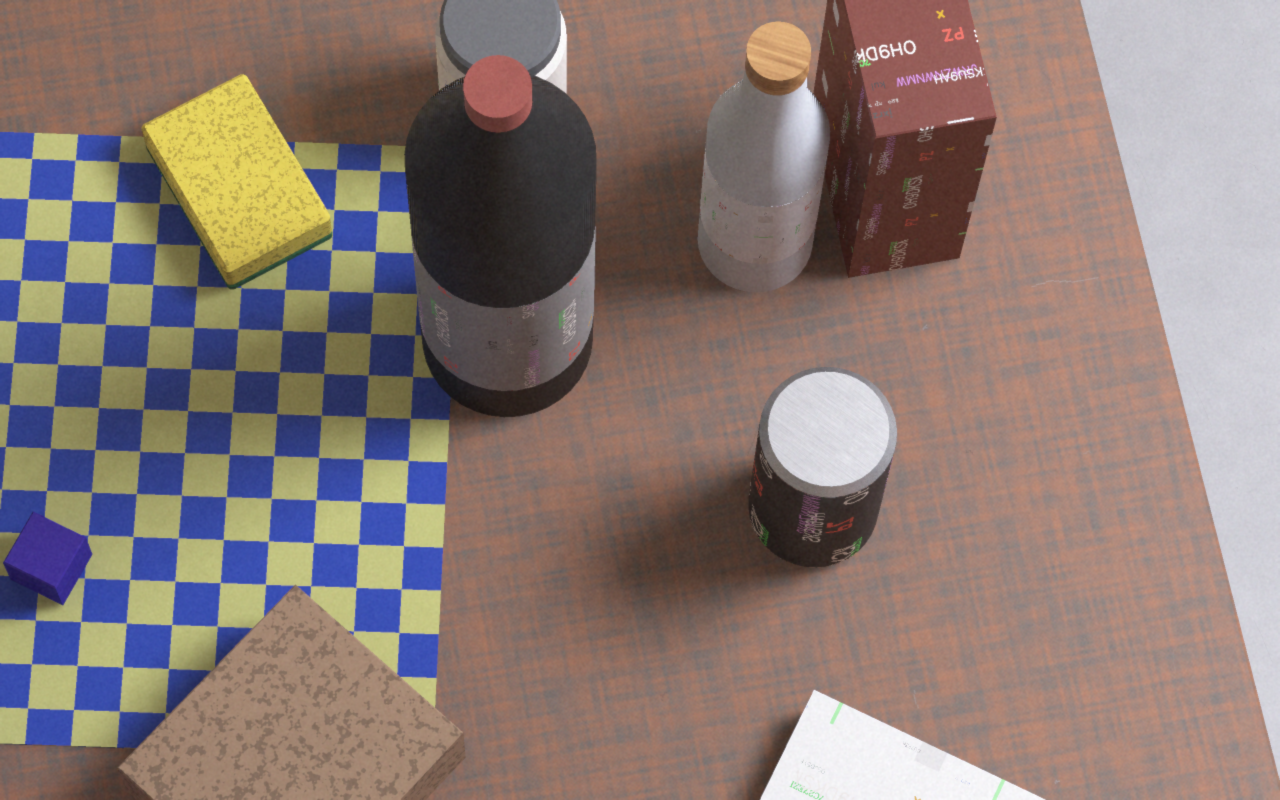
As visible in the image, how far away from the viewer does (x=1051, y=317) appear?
1.969m

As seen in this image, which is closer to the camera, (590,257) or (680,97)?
(590,257)

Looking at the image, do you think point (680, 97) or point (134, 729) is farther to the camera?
point (680, 97)

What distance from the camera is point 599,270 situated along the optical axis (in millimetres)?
1973

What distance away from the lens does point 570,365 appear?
75.28 inches

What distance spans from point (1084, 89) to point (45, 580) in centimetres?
60.1

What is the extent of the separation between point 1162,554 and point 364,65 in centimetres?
49.0

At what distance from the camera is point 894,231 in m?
1.923

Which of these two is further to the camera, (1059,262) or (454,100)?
(1059,262)

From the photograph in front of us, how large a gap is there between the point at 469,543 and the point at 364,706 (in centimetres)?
12.1

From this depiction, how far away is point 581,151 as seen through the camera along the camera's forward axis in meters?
1.726

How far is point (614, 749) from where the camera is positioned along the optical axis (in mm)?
1887

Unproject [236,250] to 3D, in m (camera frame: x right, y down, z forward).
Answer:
(-0.206, -0.076, 1.941)

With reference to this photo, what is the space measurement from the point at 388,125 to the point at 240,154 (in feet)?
0.279

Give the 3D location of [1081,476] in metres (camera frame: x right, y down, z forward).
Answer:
(0.225, 0.039, 1.940)

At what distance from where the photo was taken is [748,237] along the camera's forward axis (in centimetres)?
190.1

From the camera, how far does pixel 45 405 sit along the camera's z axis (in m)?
1.940
